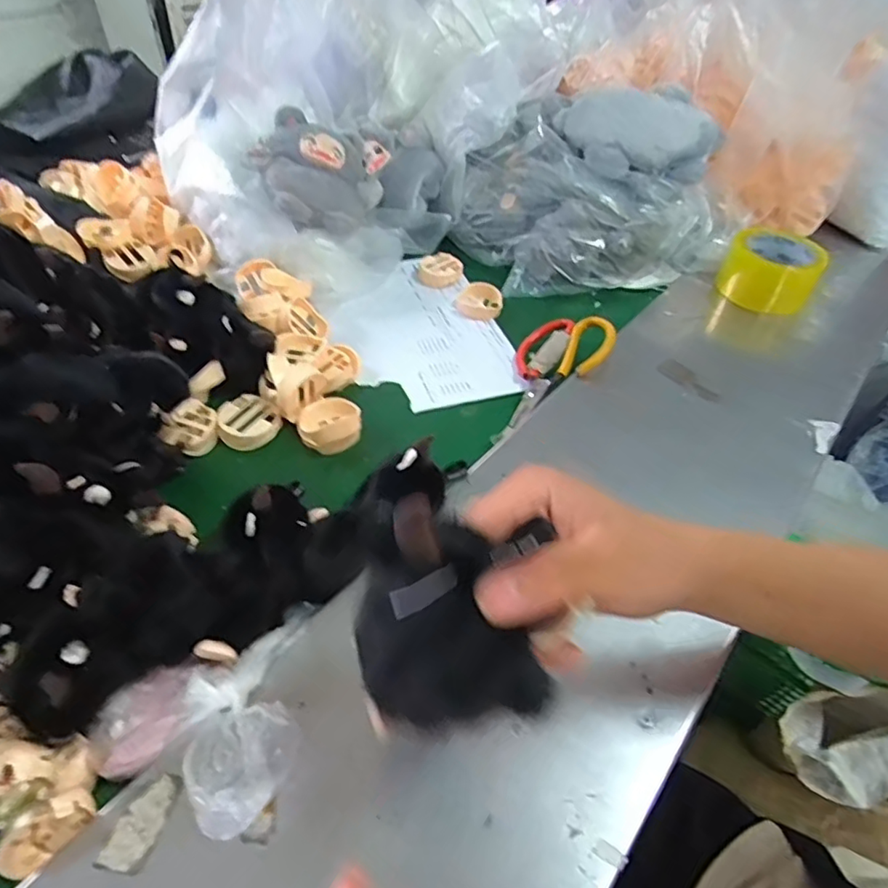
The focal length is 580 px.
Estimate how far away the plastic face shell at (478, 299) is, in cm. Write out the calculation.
Edge pixels: (454, 302), (503, 302)
True size ≈ 6.2 cm
Size in the image = 503 − 454 = 49 px
Distance = focal length × true size / size in the image = 580 × 6.2 / 49 = 73.4 cm
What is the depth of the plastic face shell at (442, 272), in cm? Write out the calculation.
Edge pixels: (416, 270), (463, 270)
True size ≈ 6.4 cm
Size in the image = 463 − 416 = 47 px
Distance = focal length × true size / size in the image = 580 × 6.4 / 47 = 79.0 cm
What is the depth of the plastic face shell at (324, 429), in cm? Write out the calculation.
Edge pixels: (295, 425), (362, 425)
True size ≈ 6.5 cm
Size in the image = 362 − 295 = 67 px
Distance = focal length × true size / size in the image = 580 × 6.5 / 67 = 56.3 cm
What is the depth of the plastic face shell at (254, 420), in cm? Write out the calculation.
Edge pixels: (216, 423), (282, 423)
True size ≈ 6.4 cm
Size in the image = 282 − 216 = 66 px
Distance = focal length × true size / size in the image = 580 × 6.4 / 66 = 56.2 cm
